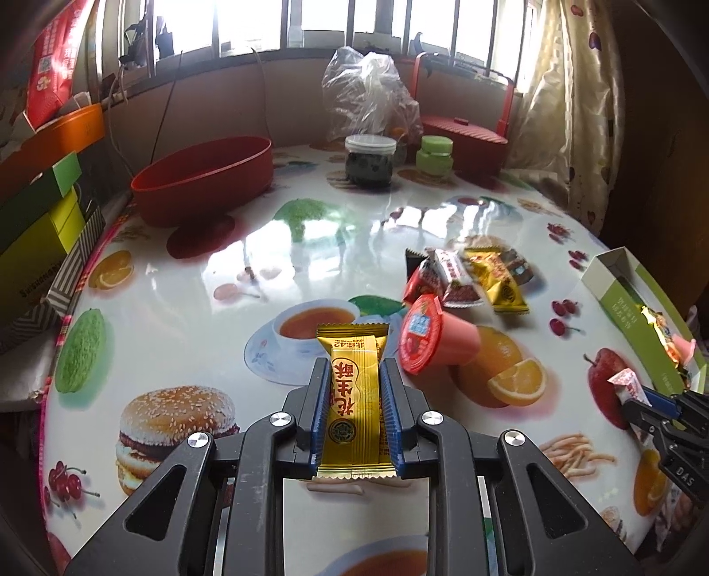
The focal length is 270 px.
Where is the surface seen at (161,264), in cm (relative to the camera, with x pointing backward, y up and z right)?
(-22.4, 3.4, -19.3)

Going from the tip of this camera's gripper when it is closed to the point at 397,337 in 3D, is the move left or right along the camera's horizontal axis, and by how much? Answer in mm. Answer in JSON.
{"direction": "right", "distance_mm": 31}

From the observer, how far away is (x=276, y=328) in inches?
7.18

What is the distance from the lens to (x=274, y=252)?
23.9 centimetres

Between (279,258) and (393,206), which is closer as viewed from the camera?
(279,258)

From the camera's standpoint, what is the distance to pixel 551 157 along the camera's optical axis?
0.593 metres

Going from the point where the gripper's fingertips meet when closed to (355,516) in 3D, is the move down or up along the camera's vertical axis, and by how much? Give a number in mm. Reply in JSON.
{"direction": "down", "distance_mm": 75}

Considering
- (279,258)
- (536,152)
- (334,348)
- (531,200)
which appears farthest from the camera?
(536,152)

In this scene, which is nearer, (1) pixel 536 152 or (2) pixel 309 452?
(2) pixel 309 452

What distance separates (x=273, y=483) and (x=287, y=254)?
8.07 inches

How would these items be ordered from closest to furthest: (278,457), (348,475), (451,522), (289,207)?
(451,522), (278,457), (348,475), (289,207)

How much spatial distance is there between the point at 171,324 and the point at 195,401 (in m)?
0.071

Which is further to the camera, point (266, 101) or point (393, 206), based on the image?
point (266, 101)

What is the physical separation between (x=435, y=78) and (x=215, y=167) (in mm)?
538

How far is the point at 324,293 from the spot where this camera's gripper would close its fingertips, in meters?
0.088

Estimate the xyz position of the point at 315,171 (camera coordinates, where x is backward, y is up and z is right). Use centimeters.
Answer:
(-38.1, 19.2, -5.6)

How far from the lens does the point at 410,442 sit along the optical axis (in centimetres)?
7.2

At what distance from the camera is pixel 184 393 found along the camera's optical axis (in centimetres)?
14.1

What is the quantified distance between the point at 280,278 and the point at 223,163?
324 millimetres

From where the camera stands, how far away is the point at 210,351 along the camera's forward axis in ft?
0.543

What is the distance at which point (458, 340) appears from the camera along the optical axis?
144mm

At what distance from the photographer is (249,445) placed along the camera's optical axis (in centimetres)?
6.5

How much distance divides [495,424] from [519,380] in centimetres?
4.0

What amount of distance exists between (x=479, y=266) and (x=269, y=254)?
18.8 centimetres

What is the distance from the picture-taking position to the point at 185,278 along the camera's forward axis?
0.212 metres

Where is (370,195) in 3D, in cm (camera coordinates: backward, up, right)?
(-32.6, 12.8, 2.2)

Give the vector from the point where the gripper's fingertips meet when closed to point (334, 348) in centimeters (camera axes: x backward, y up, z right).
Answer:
(-0.1, 1.0, -0.9)
